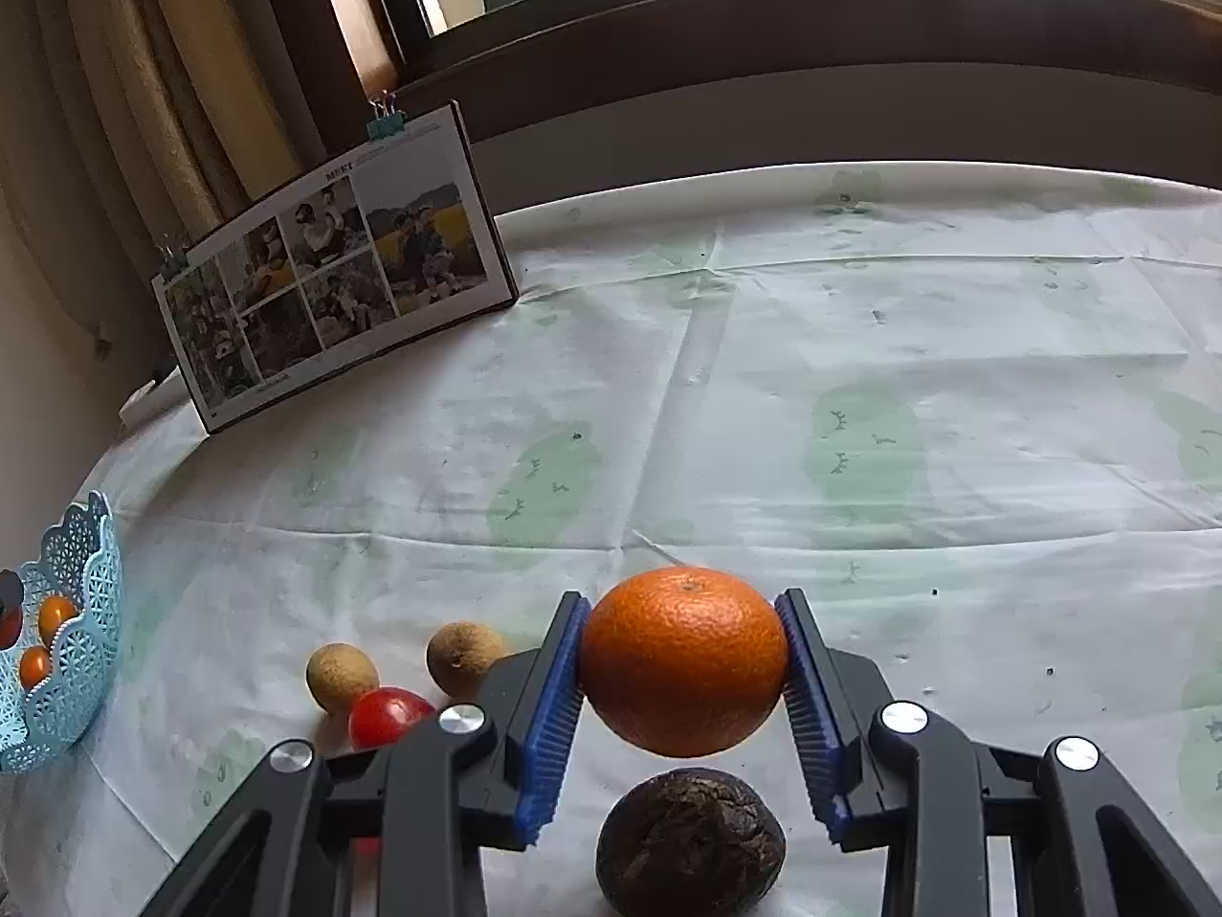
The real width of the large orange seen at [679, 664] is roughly 4 centimetres.
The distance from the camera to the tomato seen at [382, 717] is 14 centimetres.
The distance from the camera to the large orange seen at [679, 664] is 9 centimetres.
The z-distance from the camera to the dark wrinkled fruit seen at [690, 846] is 10 centimetres.
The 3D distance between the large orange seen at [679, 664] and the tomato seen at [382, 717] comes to 11 centimetres.
